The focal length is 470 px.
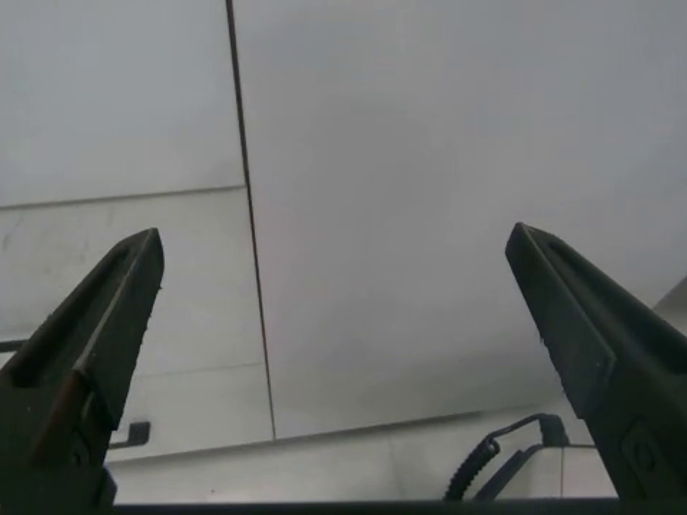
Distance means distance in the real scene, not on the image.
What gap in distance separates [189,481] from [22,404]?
0.689 m

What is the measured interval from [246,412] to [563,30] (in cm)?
46.5

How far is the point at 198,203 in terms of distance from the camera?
0.272 m

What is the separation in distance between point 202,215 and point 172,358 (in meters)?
0.183

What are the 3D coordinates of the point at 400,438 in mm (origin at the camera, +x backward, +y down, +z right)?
(-729, 278, 85)

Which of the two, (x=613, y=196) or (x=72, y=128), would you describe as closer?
(x=72, y=128)

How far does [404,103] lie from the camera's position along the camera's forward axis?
0.249 meters

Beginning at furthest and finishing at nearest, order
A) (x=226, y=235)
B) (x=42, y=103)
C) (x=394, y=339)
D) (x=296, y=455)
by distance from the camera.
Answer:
(x=296, y=455) → (x=394, y=339) → (x=226, y=235) → (x=42, y=103)

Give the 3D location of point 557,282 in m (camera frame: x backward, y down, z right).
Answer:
(-0.109, 0.006, 0.047)

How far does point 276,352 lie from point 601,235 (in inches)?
11.38

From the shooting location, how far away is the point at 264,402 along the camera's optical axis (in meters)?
0.519

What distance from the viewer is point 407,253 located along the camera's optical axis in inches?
13.90

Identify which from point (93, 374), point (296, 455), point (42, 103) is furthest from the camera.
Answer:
point (296, 455)

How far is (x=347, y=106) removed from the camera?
0.797ft

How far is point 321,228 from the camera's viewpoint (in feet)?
1.023

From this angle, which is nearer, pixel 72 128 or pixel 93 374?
pixel 93 374

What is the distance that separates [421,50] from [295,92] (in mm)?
63

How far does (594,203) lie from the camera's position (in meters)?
0.353

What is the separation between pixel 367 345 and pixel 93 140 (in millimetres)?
308

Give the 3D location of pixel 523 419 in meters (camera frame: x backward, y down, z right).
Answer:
(-0.725, 0.244, 0.267)

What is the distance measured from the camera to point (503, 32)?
0.230m

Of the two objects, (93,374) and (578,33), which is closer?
(93,374)

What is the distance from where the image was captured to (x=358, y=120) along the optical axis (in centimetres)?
25.2
